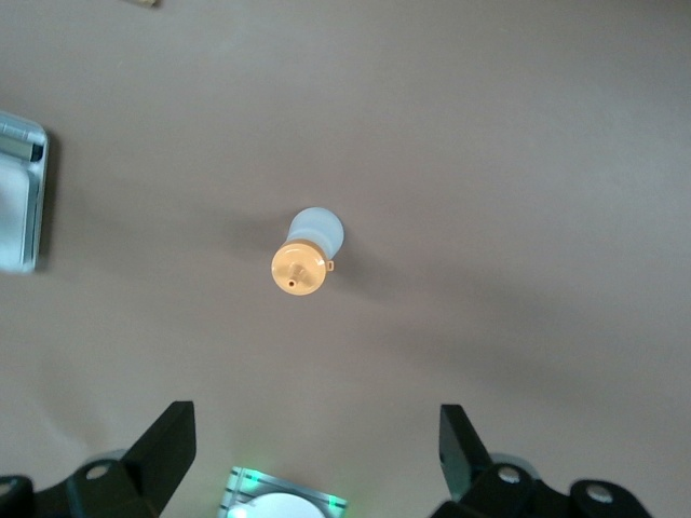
Point <356, 60> has a depth from the camera of 0.491 m.
Relative to the camera, point <627, 392> sits at a depth of 0.593 m.
The distance of point <627, 392> from point <61, 397> is about 0.859 m.
The segment joining point <472, 392> and point <110, 340> has a length of 0.542 m.
The scene depth at point <61, 397> is 0.656 m.
